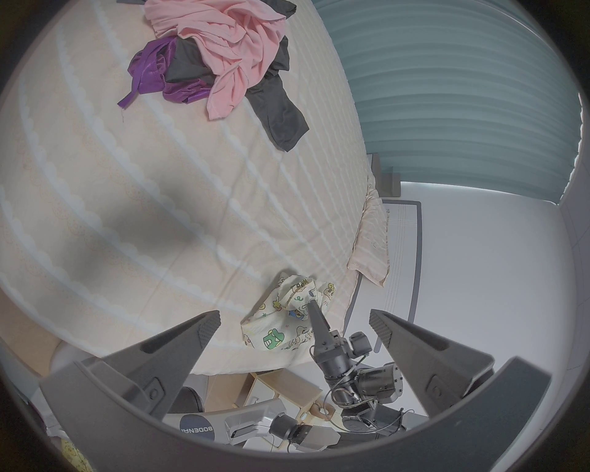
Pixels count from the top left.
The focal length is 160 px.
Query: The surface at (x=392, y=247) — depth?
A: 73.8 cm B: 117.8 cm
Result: B
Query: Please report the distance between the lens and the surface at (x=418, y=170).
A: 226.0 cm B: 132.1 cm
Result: B
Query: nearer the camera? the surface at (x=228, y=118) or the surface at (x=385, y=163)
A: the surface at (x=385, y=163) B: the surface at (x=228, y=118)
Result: B
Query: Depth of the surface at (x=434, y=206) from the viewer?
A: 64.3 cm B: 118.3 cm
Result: B
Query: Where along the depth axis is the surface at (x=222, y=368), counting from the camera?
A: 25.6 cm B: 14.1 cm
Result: A
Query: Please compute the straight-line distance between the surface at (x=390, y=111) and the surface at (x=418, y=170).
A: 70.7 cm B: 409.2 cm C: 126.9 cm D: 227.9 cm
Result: A
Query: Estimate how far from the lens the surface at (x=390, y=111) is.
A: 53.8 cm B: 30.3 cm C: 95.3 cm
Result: C
